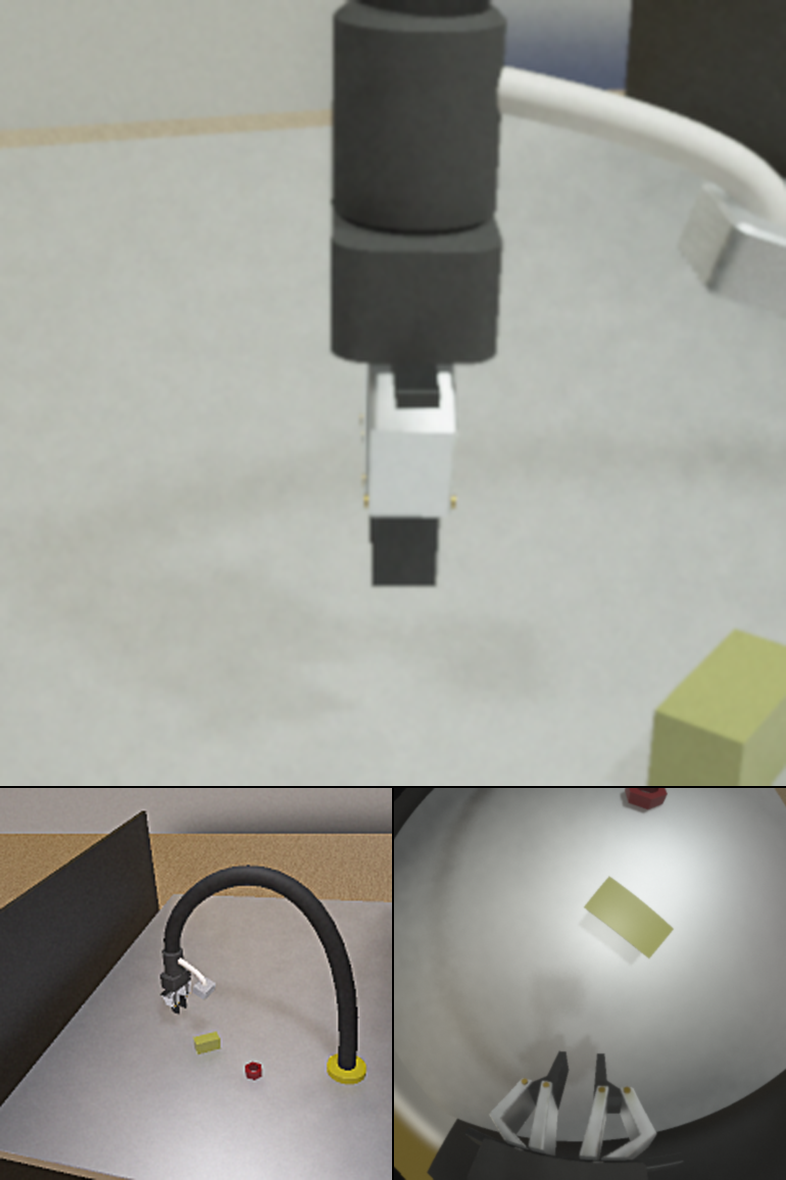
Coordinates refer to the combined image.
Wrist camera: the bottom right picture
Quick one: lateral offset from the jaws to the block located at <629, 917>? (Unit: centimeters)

right: 3.6 cm

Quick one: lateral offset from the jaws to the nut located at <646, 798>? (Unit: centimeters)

right: 5.8 cm

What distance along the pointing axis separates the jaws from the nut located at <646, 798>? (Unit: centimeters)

4.0 cm

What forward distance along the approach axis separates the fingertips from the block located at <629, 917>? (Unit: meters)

0.026 m

